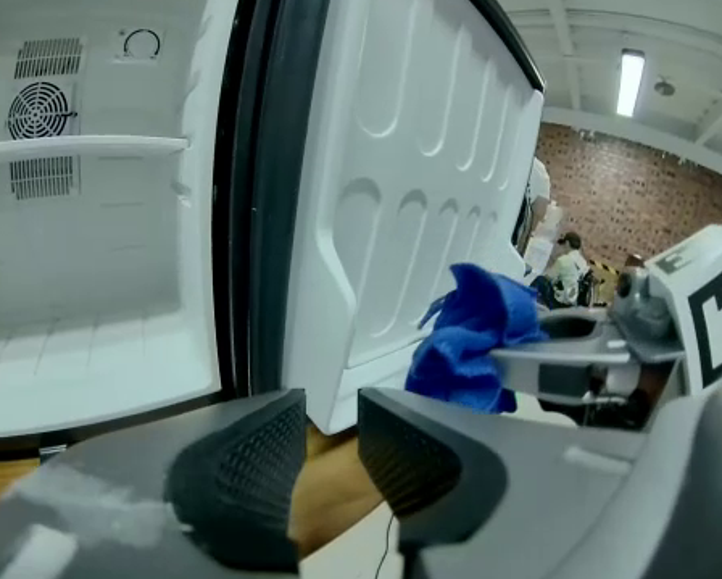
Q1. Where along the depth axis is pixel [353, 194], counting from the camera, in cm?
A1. approximately 15.9cm

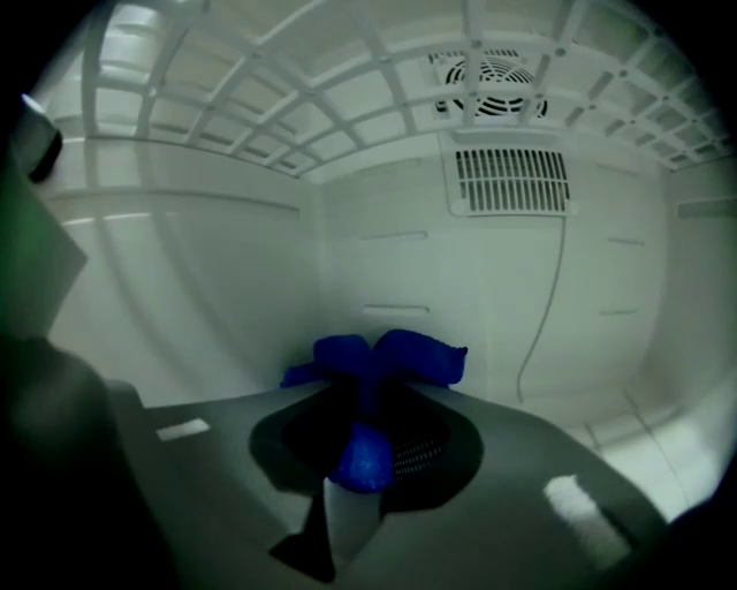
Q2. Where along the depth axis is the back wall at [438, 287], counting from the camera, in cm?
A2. approximately 13.1cm

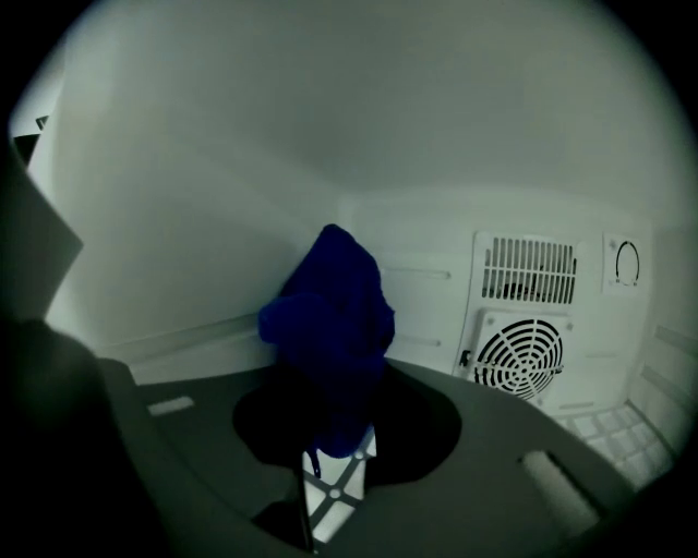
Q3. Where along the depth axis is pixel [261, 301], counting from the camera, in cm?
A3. approximately 9.2cm

